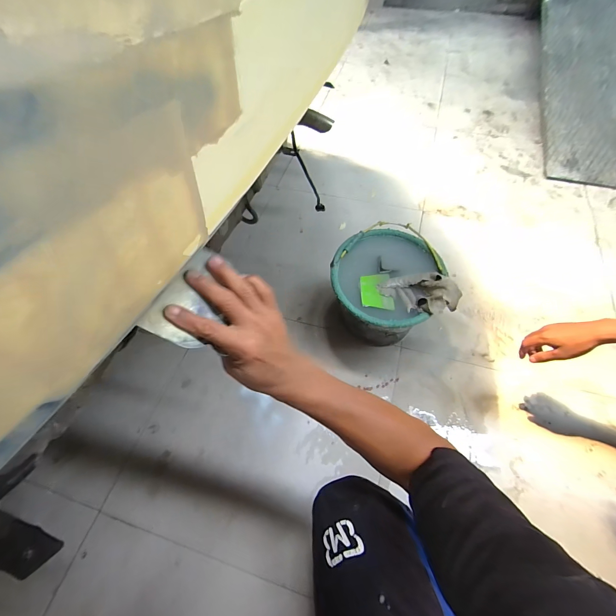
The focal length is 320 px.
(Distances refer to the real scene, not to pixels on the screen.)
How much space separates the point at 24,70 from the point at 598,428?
1153 millimetres

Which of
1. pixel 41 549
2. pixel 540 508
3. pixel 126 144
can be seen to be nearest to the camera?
pixel 126 144

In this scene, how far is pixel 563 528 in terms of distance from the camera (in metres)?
0.698

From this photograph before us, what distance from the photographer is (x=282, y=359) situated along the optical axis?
0.343 meters

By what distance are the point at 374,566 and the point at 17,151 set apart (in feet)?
1.670

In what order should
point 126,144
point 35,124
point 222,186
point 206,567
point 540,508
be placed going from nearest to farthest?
point 35,124, point 126,144, point 222,186, point 206,567, point 540,508

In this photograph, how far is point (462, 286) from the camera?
111.6cm

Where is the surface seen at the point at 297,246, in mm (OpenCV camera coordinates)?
(-40, -227, 1155)

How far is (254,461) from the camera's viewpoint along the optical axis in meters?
0.761

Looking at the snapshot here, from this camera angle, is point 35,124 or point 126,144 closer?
point 35,124

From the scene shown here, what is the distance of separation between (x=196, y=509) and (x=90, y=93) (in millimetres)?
809

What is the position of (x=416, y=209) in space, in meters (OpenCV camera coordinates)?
(0.430, -0.392, 1.251)

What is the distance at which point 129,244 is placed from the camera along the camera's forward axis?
0.206 meters

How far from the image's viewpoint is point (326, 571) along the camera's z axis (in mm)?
412

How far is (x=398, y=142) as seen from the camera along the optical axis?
5.377 ft

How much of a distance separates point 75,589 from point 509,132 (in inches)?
90.53

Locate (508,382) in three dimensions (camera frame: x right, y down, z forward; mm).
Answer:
(539, 199, 845)

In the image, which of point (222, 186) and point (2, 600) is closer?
point (222, 186)

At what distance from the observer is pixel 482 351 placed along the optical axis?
908 millimetres

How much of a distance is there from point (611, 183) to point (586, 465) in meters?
1.358

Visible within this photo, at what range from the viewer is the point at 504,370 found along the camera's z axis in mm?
865

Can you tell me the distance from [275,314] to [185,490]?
24.89 inches
